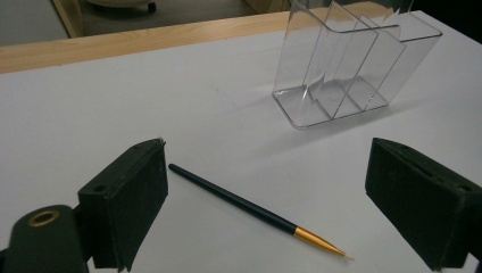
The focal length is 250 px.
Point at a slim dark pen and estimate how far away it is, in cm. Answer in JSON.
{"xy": [263, 214], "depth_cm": 18.1}
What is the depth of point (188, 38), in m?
0.371
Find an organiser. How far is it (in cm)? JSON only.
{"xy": [358, 43], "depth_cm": 18.3}
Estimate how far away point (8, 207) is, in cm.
17.4
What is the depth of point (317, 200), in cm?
19.6
